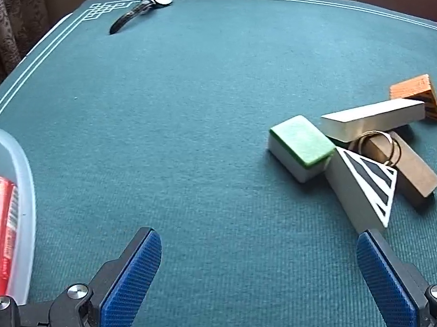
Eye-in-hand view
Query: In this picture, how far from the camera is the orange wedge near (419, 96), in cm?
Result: 23.7 cm
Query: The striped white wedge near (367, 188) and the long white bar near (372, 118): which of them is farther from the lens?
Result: the long white bar
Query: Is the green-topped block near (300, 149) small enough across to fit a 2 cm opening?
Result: no
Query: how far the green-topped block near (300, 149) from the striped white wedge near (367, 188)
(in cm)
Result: 5.0 cm
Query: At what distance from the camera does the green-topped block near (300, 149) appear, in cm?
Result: 18.2 cm
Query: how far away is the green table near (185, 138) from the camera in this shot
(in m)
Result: 0.210 m
